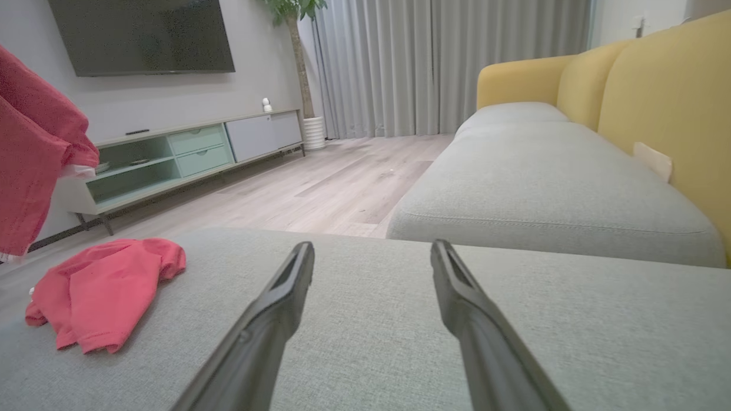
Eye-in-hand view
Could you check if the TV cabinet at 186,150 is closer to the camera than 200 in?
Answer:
yes
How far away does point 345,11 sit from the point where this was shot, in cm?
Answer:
363.7 cm
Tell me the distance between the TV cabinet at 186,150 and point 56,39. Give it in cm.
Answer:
90.0 cm
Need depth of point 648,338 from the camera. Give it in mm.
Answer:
195 mm
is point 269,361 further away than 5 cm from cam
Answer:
yes
